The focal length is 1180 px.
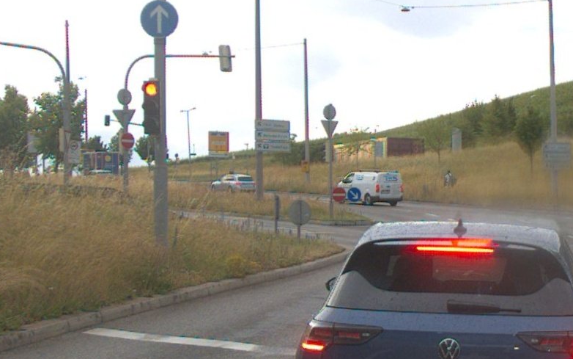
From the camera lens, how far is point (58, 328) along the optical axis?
1348 cm

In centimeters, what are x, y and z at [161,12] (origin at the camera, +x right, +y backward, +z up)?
(-196, -1951, 253)

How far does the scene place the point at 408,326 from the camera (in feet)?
19.0

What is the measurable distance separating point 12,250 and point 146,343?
7.17 ft

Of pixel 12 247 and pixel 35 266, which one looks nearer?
pixel 35 266

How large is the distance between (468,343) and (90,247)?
1051 cm

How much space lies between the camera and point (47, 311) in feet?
46.1

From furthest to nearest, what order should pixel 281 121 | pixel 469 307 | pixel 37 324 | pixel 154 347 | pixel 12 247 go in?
pixel 281 121
pixel 12 247
pixel 37 324
pixel 154 347
pixel 469 307

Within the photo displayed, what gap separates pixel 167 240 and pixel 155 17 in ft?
11.1

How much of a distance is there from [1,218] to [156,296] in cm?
233

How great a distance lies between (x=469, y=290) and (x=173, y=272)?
1191 cm

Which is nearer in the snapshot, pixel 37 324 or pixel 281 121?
pixel 37 324

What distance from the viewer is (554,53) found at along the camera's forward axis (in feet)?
222

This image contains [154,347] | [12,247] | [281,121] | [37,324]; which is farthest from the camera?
[281,121]

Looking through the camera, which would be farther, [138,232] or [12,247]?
[138,232]

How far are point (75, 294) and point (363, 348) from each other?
9216mm

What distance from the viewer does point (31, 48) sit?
4465 cm

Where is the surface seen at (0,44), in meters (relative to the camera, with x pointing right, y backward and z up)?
(-10.07, -44.32, 4.56)

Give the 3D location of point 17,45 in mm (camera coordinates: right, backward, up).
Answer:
(-9507, -44424, 4549)

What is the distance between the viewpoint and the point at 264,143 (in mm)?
60176

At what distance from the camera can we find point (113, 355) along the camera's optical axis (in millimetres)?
12059

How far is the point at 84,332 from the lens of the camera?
13.8 meters

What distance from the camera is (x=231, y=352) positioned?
40.6 feet
